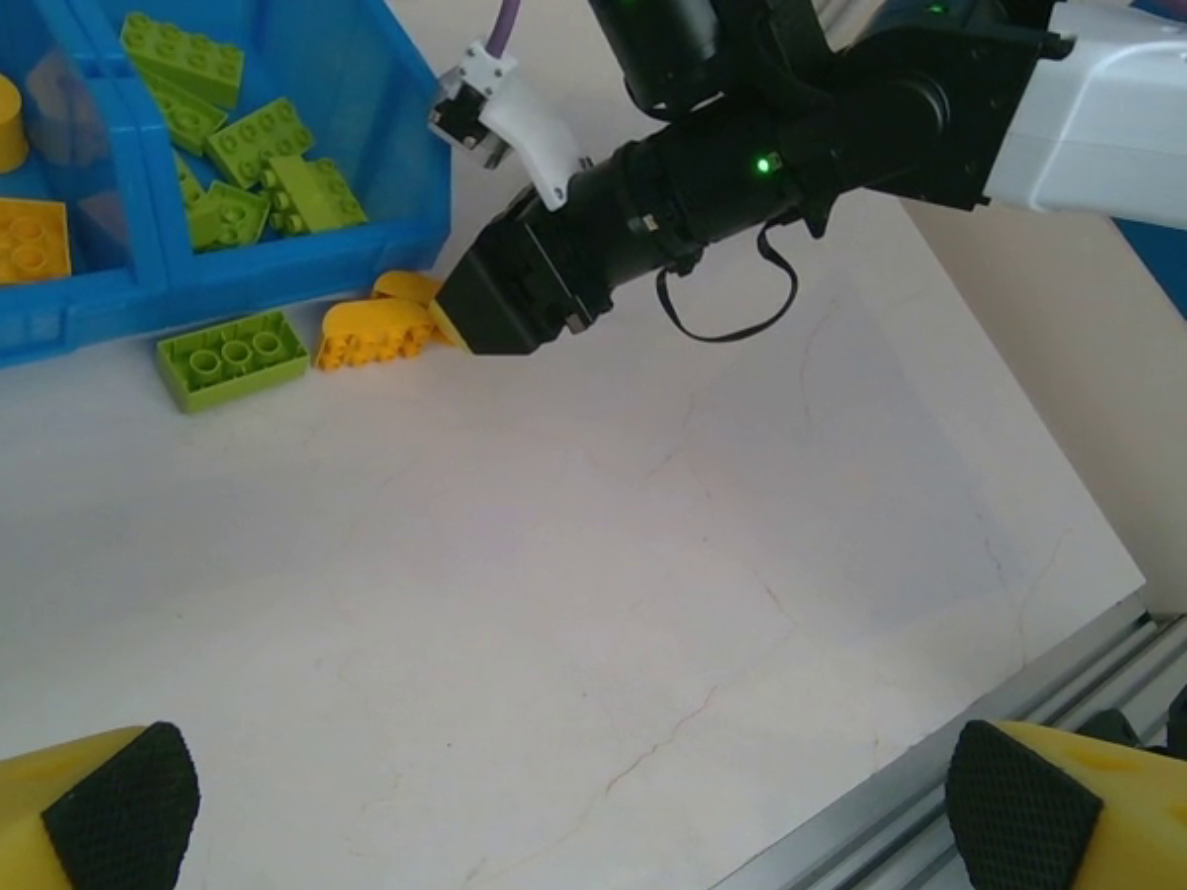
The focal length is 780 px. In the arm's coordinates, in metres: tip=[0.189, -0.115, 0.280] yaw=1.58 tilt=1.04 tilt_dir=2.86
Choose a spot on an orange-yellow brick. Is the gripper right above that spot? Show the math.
Orange-yellow brick: at (28, 242)
Where the gripper would land: (265, 873)
Offset right in the picture ≈ -0.153 m
Offset up in the picture ≈ 0.249 m
Picture right, in the arm's axes = (cos(yaw), sin(yaw)) = (cos(1.58), sin(1.58)) = (-0.009, 1.000)
Picture up, in the arm's axes = (-sin(yaw), cos(yaw)) = (-1.000, -0.009)
Move = offset right × picture right + offset up × picture up = -0.153 × (-0.009, 1.000) + 0.249 × (-1.000, -0.009) = (-0.248, -0.155) m
New position = tip + move = (0.189, -0.115) + (-0.248, -0.155) = (-0.059, -0.270) m
Distance to move = √((-0.248)² + (-0.155)²) = 0.292 m
Lined up (within 0.02 m)? 0.292 ≥ 0.02, so no
